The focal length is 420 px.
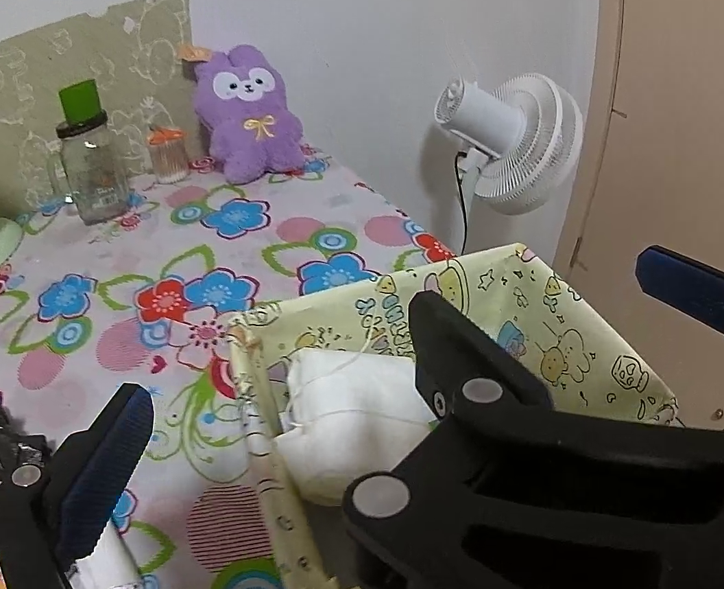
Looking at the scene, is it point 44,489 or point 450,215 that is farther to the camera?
point 450,215

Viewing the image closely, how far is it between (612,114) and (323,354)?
115.7 cm

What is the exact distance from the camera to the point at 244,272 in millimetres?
398

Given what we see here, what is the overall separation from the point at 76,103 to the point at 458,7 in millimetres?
727

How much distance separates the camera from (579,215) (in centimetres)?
120.1

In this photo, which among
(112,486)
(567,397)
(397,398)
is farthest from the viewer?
(567,397)

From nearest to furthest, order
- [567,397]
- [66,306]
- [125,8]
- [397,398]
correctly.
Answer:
1. [397,398]
2. [567,397]
3. [66,306]
4. [125,8]

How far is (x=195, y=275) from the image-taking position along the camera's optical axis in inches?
15.56

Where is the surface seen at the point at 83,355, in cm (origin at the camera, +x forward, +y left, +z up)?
(30.6, 23.8, -5.7)

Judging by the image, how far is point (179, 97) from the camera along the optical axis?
0.56 metres

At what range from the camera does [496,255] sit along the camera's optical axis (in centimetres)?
26.1

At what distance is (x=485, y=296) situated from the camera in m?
0.27

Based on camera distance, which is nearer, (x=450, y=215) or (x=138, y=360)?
(x=138, y=360)

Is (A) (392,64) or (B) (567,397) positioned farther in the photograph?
(A) (392,64)

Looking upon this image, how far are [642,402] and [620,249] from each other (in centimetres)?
112.9

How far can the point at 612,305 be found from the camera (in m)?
1.20

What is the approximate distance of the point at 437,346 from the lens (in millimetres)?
96

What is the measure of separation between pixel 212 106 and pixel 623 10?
1066mm

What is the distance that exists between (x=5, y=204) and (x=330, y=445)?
0.67 meters

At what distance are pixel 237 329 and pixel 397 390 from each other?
0.09 m

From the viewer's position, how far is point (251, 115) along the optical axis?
0.52 m

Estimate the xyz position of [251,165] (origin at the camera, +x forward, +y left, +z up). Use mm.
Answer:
(538, 146, 175)

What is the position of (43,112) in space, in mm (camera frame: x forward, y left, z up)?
(454, 470, 271)
